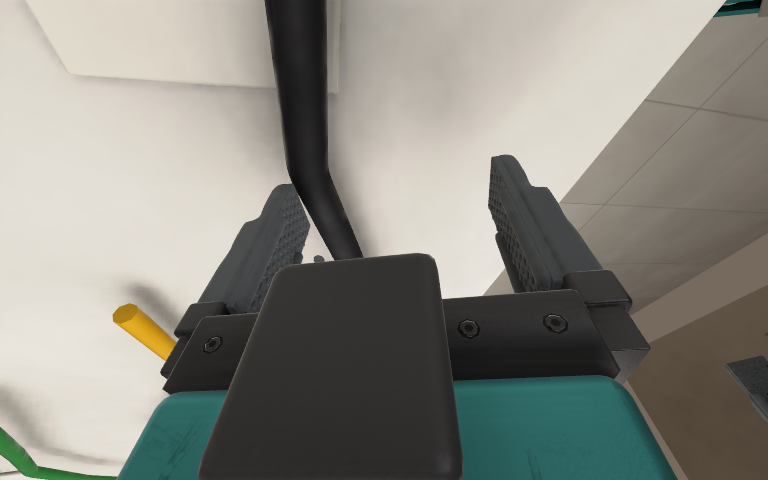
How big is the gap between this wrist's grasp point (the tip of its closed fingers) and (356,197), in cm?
7.2

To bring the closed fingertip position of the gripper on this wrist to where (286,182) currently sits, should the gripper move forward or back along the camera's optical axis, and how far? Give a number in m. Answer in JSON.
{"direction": "forward", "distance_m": 0.048}

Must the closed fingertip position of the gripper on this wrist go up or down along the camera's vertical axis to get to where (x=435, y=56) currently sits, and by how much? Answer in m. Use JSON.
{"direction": "up", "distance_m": 0.071}

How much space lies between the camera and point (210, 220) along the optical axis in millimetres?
220

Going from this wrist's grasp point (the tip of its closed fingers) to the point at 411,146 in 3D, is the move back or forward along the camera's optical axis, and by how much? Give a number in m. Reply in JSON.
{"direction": "forward", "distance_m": 0.041}

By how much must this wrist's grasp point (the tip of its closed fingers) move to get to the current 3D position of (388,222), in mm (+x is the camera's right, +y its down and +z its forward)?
(-1, 9, 93)

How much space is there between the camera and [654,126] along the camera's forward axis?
1210 millimetres

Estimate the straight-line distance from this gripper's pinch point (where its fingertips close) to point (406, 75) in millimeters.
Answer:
65

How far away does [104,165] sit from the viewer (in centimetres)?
17.7

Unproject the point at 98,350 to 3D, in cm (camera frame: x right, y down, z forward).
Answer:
(-31.2, 12.1, 33.8)

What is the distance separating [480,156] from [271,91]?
0.447ft

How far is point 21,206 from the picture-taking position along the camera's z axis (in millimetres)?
189

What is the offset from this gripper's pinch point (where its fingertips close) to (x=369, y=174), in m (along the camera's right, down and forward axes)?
(-0.014, -0.021, 0.053)

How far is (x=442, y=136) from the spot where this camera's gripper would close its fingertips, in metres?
0.066

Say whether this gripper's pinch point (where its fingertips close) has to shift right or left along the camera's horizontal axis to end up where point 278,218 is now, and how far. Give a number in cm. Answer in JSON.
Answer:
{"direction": "left", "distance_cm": 4.9}

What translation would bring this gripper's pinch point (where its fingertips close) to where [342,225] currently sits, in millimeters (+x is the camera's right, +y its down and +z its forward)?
(-30, 14, 38)

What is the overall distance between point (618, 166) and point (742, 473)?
3.818 m

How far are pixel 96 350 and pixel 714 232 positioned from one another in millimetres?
2853

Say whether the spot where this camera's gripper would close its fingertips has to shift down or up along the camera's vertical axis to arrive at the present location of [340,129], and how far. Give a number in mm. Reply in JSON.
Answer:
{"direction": "up", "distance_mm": 42}

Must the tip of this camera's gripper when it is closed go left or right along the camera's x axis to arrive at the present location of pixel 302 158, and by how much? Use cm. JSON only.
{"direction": "left", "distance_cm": 4.4}
